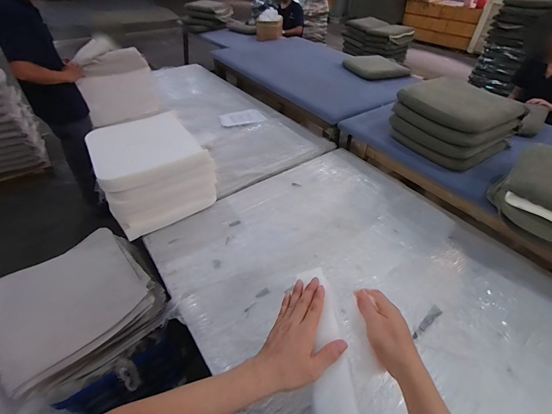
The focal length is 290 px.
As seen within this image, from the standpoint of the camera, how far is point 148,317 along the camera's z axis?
1145mm

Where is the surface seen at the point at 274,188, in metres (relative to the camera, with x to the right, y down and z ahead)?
(-0.009, -0.092, 1.444)

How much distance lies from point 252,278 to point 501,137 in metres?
1.310

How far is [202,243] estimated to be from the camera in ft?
3.869

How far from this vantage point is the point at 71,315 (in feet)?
3.369

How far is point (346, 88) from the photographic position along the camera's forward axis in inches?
88.15

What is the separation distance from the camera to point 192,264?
112.5cm

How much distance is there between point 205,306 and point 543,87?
8.281ft

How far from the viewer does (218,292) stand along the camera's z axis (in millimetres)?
1023

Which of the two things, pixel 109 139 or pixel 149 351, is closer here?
pixel 149 351

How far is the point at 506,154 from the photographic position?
54.73 inches

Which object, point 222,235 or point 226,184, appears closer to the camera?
point 222,235

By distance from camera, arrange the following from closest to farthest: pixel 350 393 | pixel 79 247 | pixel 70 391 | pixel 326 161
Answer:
pixel 350 393
pixel 70 391
pixel 79 247
pixel 326 161

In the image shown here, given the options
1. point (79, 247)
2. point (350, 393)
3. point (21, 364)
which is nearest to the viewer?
point (350, 393)

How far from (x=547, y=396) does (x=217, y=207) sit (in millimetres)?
1270

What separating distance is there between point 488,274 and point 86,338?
4.792ft

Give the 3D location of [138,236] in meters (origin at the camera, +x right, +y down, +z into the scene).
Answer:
(-0.572, 0.123, 1.194)

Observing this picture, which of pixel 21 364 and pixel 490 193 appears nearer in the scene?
pixel 21 364

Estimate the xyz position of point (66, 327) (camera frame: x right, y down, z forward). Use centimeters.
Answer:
(-73.4, 42.3, 100.5)

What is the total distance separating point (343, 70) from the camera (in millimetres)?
2272

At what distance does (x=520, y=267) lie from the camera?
3.578ft

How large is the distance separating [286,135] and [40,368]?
1572 millimetres

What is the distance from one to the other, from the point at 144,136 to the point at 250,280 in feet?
2.959
